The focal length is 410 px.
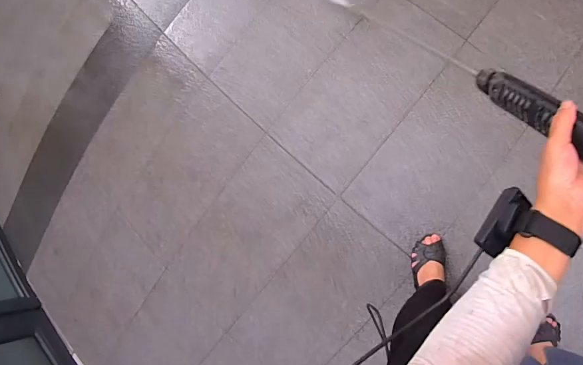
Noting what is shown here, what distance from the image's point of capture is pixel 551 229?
0.307 meters

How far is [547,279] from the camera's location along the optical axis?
291 millimetres

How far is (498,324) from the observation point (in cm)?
28.7

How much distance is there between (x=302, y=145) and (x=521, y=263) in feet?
3.199

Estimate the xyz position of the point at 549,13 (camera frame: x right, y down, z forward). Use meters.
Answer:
(0.792, -0.519, 1.009)

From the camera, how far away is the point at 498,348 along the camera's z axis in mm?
282

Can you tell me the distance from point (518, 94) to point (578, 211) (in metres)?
0.172

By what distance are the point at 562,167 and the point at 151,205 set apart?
53.99 inches

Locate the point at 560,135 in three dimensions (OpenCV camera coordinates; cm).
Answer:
(25.6, -4.0, 33.1)

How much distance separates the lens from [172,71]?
1.422 m

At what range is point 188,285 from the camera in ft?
4.573

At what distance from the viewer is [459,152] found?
3.598ft

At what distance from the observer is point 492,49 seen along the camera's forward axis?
1.062m

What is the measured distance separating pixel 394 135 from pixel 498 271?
0.881 metres

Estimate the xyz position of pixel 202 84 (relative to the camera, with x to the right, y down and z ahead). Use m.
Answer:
(-0.320, -0.331, 1.384)

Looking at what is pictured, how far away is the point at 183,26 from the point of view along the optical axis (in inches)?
56.88

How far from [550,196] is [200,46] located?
4.337ft
